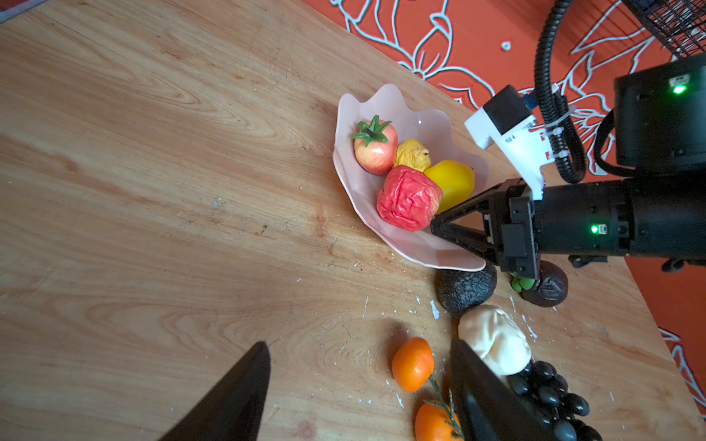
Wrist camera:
### Which way is the fruit bowl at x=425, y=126 from the gripper, left or right?
(1) left
(2) right
2

### Compute the distance along the gripper's forward axis from the finger tips to the fruit bowl.
(1) 73.2 cm
(2) 33.3 cm
2

### What up/down adjustment of the end effector, in its own frame, centers it on the fruit bowl?
(1) 2.9 cm down
(2) 2.9 cm up
2

